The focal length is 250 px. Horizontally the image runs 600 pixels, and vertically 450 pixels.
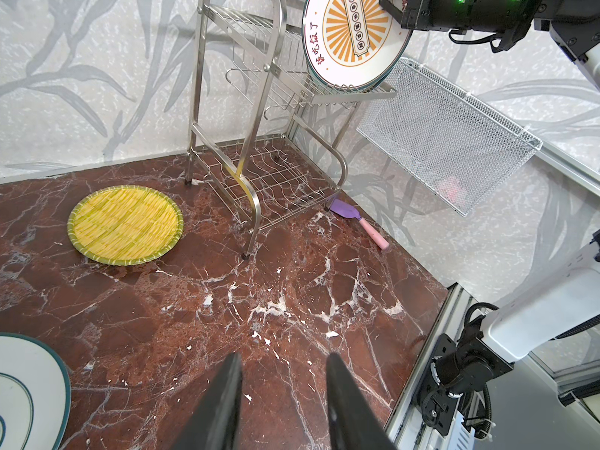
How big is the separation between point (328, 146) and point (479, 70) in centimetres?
37.1

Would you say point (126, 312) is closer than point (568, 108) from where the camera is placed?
Yes

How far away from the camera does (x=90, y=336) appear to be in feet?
1.118

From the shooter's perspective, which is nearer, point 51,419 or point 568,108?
point 51,419

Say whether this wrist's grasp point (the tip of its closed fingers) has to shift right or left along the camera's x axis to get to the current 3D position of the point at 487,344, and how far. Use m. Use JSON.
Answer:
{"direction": "right", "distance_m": 0.311}

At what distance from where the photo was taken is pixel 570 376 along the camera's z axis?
65.4 centimetres

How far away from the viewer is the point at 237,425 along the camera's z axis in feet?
0.288

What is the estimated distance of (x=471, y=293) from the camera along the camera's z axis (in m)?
0.754

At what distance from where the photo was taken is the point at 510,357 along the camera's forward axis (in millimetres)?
415

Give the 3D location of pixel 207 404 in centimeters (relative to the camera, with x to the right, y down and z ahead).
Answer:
(-2.5, 4.6, 6.8)

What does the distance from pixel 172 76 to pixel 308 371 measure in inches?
25.00

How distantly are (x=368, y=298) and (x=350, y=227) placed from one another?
21.0 cm

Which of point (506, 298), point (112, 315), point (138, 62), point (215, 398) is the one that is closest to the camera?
point (215, 398)

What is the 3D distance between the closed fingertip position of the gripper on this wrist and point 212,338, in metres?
0.359

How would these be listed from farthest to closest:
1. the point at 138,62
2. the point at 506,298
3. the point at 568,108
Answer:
1. the point at 506,298
2. the point at 568,108
3. the point at 138,62

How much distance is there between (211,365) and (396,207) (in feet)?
2.201

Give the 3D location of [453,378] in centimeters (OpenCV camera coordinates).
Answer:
(28.0, 26.4, 47.7)

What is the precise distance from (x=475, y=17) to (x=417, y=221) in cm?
53.8

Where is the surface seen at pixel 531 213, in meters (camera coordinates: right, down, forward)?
(0.540, -0.026, 0.618)

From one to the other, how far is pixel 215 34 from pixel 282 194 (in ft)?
1.257

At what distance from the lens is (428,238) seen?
0.784 meters

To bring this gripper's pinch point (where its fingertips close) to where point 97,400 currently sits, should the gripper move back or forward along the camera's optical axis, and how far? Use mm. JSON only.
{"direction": "forward", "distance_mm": 210}

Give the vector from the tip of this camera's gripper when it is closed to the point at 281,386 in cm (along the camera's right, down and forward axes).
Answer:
(-2.5, 18.9, 30.8)

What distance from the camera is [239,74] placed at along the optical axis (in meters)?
0.673

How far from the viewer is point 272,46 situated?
31.8 centimetres

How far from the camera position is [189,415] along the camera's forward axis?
1.092 feet

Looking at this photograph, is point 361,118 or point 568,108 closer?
point 568,108
